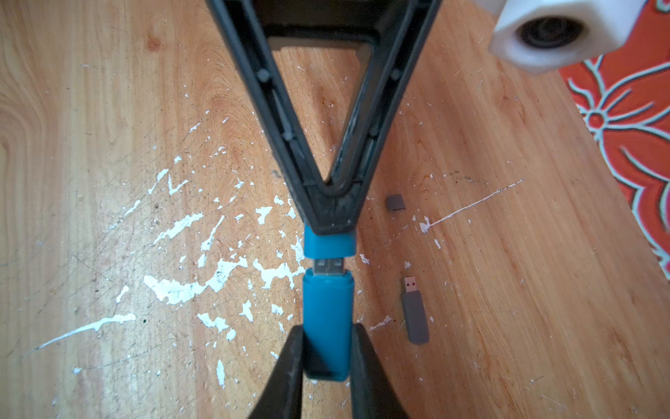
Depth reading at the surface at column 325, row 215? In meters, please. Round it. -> 0.08 meters
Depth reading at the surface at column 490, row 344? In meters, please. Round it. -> 0.23 meters
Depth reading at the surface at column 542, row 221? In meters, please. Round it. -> 0.30 meters
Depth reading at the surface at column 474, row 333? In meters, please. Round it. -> 0.23 meters
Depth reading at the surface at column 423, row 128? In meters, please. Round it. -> 0.29 meters
